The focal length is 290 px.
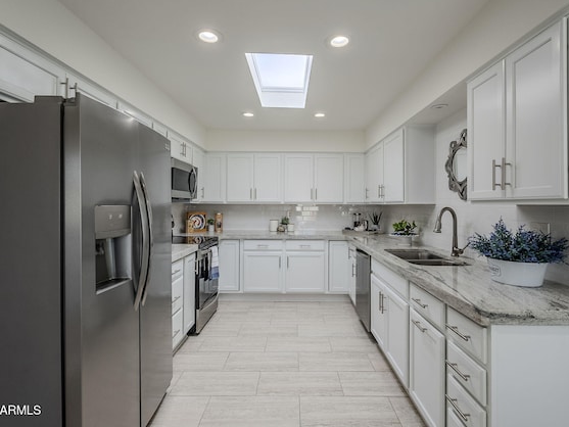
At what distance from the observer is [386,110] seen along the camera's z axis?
3.46 metres

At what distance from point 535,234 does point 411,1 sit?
1.47 meters

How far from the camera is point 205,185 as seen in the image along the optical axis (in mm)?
4495

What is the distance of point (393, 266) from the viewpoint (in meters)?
2.11

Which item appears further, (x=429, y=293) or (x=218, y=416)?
(x=218, y=416)

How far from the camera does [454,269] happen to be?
1.88 metres

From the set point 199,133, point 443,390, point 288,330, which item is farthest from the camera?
point 199,133

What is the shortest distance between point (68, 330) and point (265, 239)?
3.04 meters

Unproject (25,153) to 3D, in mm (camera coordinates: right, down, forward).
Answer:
(-1014, -235, 1183)

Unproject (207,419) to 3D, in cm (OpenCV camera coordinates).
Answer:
(-48, 129, 186)

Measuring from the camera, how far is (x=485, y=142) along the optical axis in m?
1.63

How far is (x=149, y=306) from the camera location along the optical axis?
1.75 metres

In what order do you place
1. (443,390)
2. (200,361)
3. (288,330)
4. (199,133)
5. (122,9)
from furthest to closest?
(199,133) → (288,330) → (200,361) → (122,9) → (443,390)

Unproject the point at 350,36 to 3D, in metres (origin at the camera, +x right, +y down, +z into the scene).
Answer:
(0.46, -1.22, 2.00)

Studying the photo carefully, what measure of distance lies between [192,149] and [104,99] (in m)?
1.85

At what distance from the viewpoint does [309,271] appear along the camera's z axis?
4159 mm

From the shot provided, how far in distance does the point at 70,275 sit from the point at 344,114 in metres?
3.36

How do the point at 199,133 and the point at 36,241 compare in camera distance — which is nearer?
the point at 36,241

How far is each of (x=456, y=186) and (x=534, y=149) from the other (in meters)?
1.28

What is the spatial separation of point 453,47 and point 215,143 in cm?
341

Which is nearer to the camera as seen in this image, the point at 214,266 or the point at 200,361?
the point at 200,361

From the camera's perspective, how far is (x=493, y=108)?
1563 millimetres

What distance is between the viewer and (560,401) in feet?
3.56
